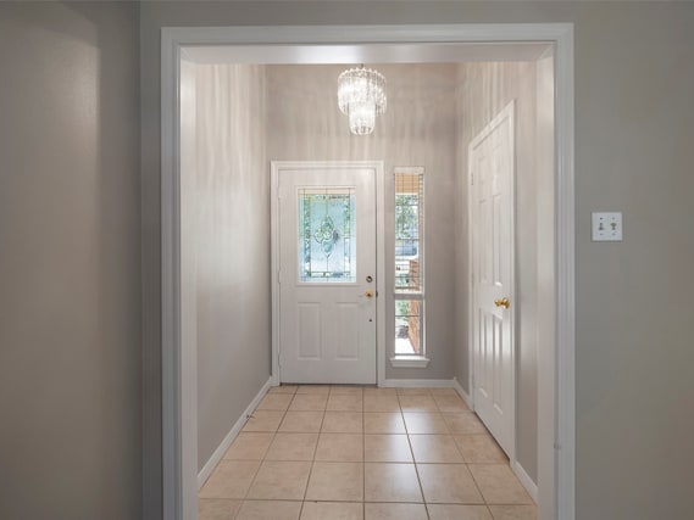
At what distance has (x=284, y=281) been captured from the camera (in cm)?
388

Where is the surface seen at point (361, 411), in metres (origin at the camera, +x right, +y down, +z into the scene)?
(0.12, 1.18, 3.25)

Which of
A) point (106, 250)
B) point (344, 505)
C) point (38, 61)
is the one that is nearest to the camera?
point (38, 61)

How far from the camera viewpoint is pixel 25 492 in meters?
1.07

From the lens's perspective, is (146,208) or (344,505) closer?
(146,208)

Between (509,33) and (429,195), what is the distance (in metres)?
2.26

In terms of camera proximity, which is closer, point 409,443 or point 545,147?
point 545,147

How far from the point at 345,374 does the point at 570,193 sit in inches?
110

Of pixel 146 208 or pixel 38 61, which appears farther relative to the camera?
pixel 146 208

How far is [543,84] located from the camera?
63.8 inches

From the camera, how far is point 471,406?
3225 millimetres

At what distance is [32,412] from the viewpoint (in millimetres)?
1090

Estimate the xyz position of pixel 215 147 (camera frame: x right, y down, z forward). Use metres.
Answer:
(-0.79, -0.68, 2.54)

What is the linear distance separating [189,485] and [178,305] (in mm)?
725

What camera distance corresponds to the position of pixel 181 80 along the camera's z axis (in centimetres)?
161

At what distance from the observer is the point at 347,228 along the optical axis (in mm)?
3813

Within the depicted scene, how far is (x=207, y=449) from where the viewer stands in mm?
2354

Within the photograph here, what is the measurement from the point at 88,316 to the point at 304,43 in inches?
47.3

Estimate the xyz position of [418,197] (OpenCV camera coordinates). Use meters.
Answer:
(0.66, -0.57, 3.81)

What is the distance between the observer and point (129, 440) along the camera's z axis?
1.54 metres

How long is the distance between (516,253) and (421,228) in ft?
5.12

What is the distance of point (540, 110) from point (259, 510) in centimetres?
220

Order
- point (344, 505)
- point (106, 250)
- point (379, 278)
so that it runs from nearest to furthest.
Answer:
1. point (106, 250)
2. point (344, 505)
3. point (379, 278)
